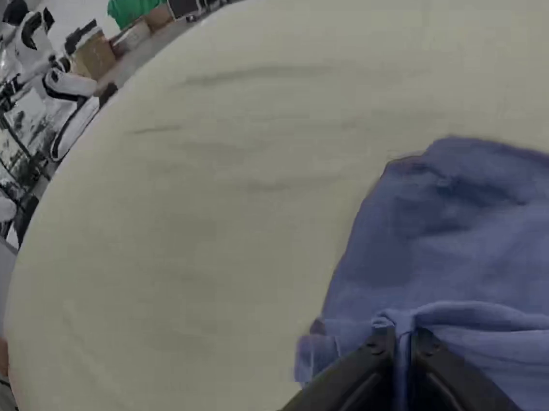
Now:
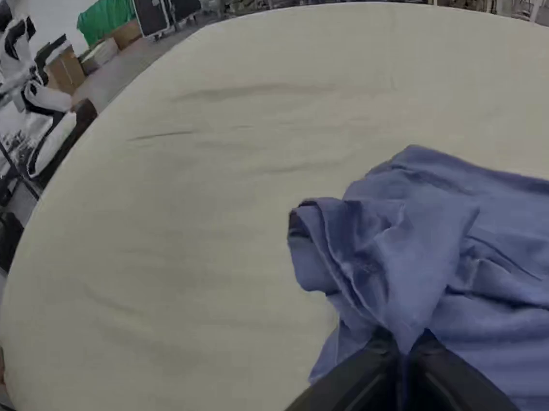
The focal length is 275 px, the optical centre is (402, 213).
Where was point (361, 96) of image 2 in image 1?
[374, 80]
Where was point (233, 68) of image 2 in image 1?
[233, 50]
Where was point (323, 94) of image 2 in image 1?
[325, 79]
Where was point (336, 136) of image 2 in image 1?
[331, 140]
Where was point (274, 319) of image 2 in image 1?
out of view
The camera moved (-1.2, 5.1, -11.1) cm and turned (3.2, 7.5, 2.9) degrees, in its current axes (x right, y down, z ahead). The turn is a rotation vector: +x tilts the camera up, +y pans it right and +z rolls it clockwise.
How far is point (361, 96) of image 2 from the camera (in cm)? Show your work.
In image 1: (374, 80)
Lens distortion: too large to triangulate
Depth ≈ 39.7 cm
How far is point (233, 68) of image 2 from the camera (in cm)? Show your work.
In image 1: (233, 50)
Lens distortion: too large to triangulate
Depth ≈ 47.9 cm
